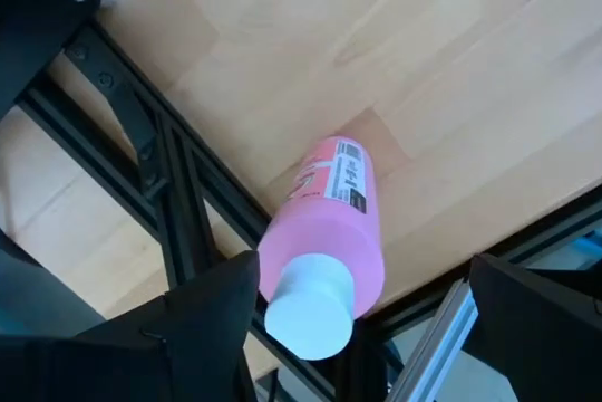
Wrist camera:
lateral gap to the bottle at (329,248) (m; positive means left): 0.01
